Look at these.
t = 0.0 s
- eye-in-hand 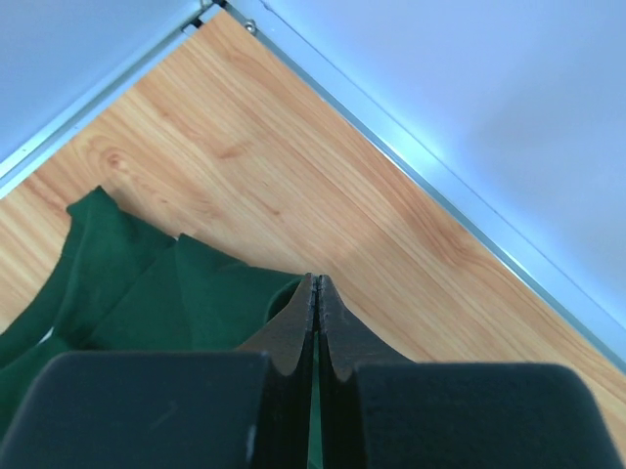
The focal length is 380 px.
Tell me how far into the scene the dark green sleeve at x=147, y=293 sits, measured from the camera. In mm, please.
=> 272
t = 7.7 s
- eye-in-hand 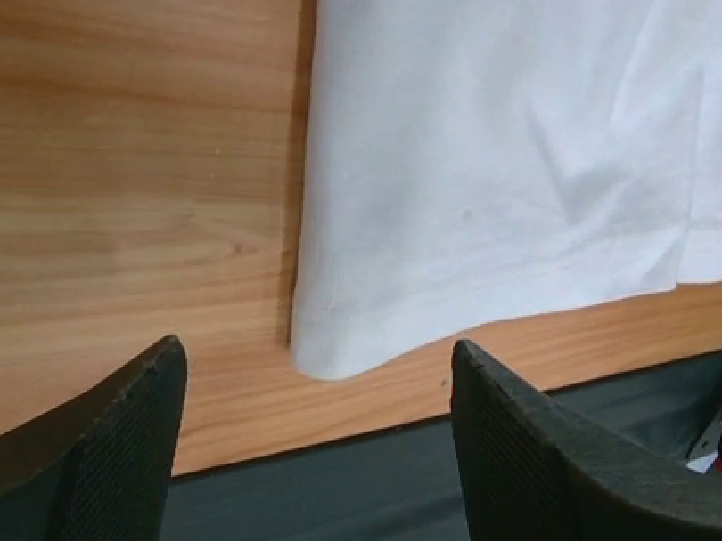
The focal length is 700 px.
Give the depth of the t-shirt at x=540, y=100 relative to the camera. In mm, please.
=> 192
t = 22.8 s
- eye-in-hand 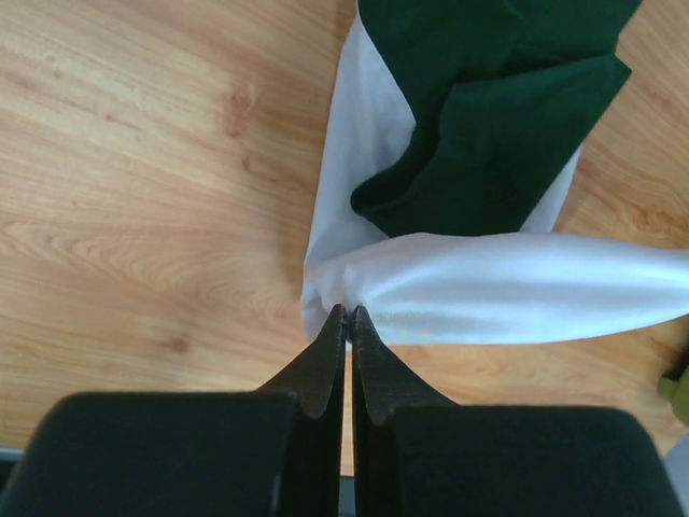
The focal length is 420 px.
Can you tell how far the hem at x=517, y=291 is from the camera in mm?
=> 160
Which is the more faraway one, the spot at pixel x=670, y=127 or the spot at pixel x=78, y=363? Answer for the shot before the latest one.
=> spot at pixel x=670, y=127
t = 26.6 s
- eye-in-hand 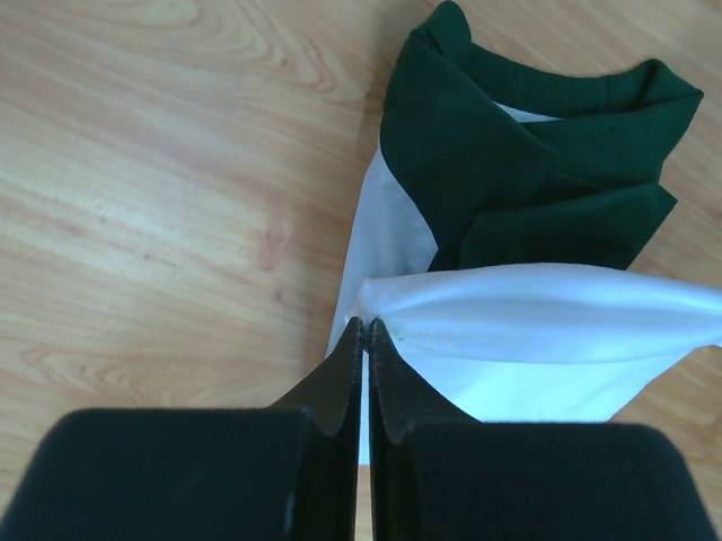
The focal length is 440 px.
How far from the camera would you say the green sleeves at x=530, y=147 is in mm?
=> 249
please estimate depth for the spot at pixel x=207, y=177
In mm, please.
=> 237
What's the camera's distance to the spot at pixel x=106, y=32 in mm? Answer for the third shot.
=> 209
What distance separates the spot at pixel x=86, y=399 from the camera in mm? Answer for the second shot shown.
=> 105
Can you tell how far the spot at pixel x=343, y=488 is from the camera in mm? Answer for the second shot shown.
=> 256
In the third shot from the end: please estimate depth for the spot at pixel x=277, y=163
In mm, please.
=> 166
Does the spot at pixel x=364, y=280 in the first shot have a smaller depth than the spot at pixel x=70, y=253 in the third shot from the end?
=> no
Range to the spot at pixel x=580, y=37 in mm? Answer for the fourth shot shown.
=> 254
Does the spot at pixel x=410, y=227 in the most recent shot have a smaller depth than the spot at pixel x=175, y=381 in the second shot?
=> no
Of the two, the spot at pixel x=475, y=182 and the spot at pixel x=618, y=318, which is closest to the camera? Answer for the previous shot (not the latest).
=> spot at pixel x=618, y=318
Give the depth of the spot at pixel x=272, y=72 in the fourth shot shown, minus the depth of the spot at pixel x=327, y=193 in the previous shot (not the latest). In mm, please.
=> -51
